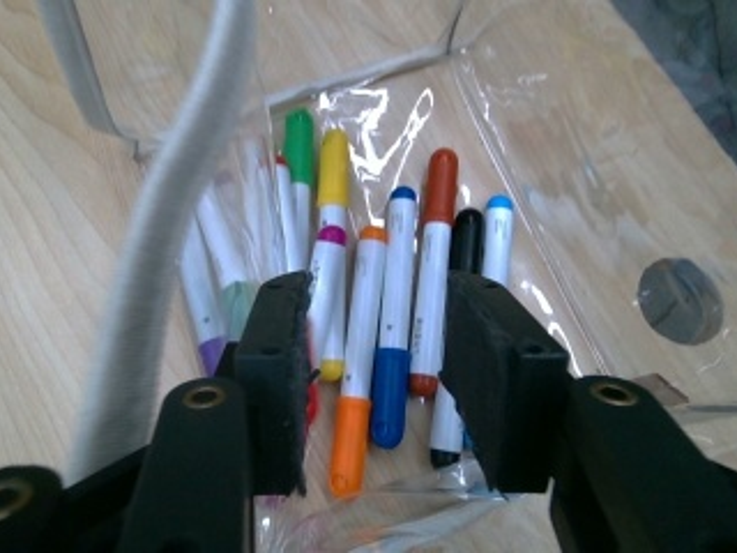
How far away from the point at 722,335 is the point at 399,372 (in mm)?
186

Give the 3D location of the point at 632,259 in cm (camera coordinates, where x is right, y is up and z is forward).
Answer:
(14.9, 1.0, 29.3)

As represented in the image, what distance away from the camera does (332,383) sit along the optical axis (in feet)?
0.82

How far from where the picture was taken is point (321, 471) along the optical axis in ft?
0.79

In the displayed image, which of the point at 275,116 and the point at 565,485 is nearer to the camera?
the point at 565,485

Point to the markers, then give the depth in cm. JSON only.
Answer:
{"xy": [390, 312], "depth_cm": 25.2}

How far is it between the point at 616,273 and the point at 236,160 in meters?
0.22

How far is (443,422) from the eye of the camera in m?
0.24

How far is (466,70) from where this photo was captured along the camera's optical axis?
313 mm

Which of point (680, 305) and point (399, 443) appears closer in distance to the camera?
point (399, 443)

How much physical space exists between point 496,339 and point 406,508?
0.629ft

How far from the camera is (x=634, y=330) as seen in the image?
282 mm

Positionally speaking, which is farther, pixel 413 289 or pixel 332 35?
pixel 332 35

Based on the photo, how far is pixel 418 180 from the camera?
0.29 m

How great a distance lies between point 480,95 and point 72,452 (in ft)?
0.96

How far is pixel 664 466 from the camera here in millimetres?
57

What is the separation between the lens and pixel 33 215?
255 mm

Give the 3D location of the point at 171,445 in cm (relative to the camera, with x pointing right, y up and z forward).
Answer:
(-2.4, -2.1, 5.9)
